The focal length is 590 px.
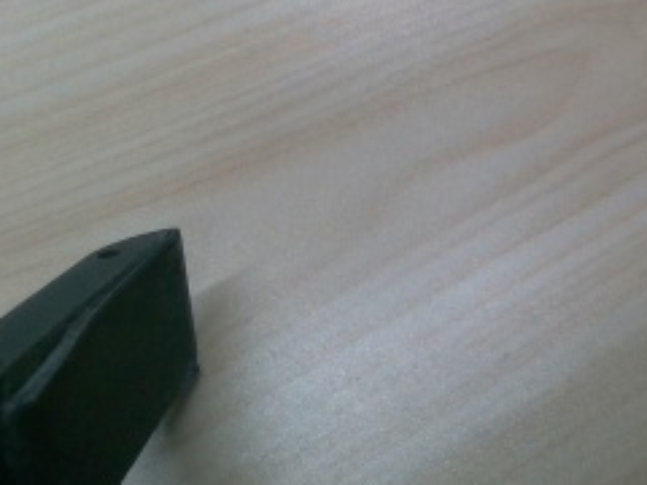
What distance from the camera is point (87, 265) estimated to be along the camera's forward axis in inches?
3.22

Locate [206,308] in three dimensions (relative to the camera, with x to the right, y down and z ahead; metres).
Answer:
(-0.021, 0.012, 0.113)

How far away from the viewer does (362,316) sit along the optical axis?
10.7 cm

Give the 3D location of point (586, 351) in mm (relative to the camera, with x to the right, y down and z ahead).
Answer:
(46, 19, 98)

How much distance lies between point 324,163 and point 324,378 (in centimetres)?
4.4

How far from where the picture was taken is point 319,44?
135 mm

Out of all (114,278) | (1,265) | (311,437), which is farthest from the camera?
(1,265)

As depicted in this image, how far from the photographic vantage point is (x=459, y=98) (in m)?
0.124

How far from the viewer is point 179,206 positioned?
0.122m

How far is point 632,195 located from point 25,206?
12.2 cm

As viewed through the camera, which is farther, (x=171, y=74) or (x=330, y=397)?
(x=171, y=74)

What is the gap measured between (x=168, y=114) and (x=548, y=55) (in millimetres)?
86

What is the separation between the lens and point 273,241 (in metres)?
0.116

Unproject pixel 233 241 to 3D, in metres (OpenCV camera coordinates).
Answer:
(-0.017, 0.000, 0.117)

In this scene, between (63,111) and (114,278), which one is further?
(63,111)

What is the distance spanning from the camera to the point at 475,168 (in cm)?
11.6

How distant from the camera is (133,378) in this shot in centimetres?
7.9

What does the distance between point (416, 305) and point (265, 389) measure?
30 millimetres

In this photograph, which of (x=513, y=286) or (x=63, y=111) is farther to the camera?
(x=63, y=111)

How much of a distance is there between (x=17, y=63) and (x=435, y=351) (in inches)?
4.53

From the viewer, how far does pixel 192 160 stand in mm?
126

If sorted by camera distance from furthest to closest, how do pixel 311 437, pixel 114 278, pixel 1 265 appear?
pixel 1 265 > pixel 311 437 > pixel 114 278
